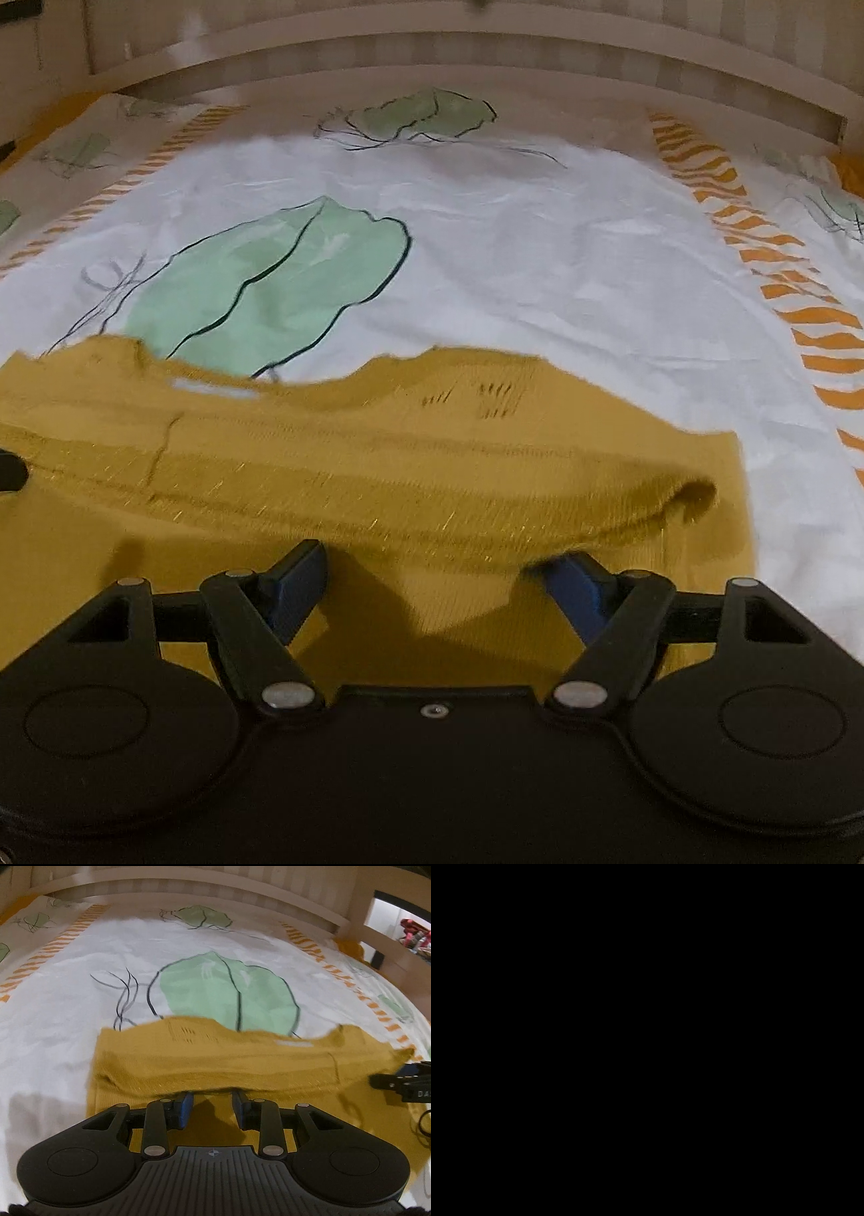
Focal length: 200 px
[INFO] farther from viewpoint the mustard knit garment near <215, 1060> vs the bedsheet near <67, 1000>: the bedsheet
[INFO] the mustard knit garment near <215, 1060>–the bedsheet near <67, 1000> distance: 22.2 centimeters
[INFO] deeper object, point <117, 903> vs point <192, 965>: point <117, 903>
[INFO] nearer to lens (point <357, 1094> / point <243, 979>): point <357, 1094>
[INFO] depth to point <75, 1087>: 14.1 centimeters
